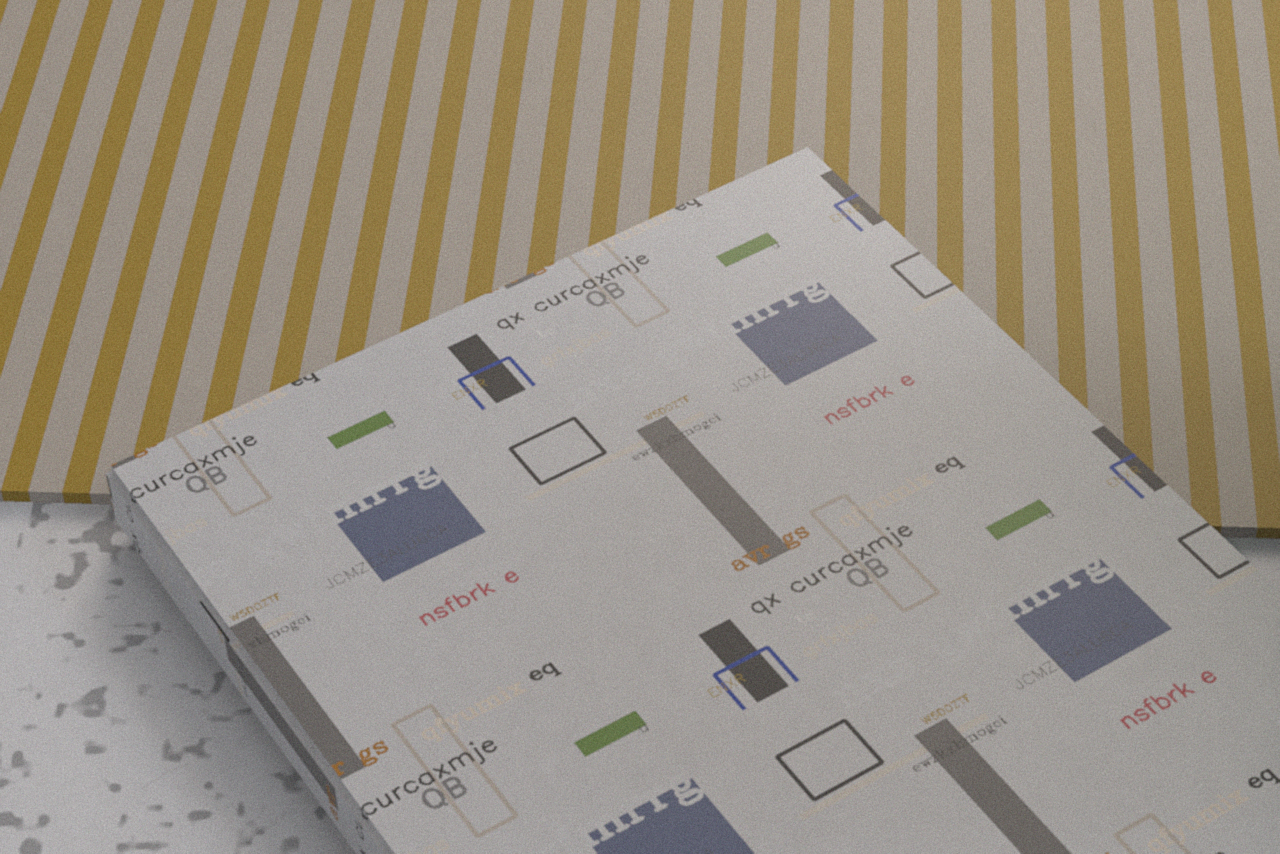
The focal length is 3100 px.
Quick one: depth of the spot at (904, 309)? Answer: It's roughly 0.444 meters from the lens.
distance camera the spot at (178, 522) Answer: Estimated at 0.420 meters.
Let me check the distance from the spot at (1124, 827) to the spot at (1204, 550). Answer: About 0.048 meters apart.
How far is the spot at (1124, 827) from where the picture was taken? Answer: I'd estimate 0.380 meters.
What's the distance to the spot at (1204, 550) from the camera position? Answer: 0.411 meters or so.
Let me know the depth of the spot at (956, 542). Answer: Somewhere near 0.413 meters.
